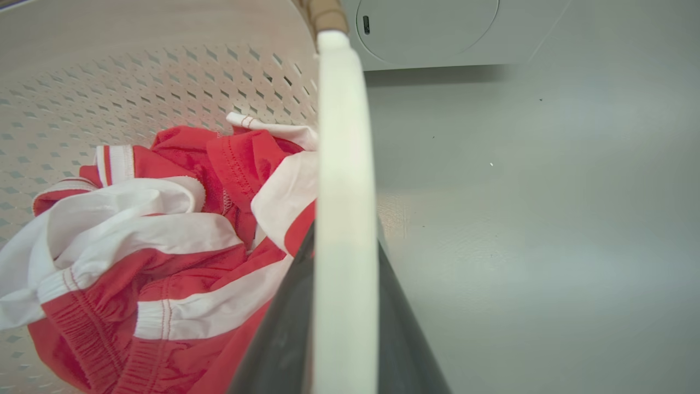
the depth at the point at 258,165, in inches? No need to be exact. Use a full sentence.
The range from the camera to the point at 258,165 is 6 inches.
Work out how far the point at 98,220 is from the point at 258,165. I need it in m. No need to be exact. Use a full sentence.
A string stretched from the point at 98,220 to the point at 258,165 would measure 0.09 metres.
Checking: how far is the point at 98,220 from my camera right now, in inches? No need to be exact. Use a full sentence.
The point at 98,220 sits 6 inches from the camera.
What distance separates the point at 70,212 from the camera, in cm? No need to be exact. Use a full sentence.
The distance from the camera to the point at 70,212 is 15 centimetres.
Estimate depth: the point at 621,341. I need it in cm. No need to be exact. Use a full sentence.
From the lens, the point at 621,341 is about 15 centimetres away.
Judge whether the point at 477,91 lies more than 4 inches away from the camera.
yep
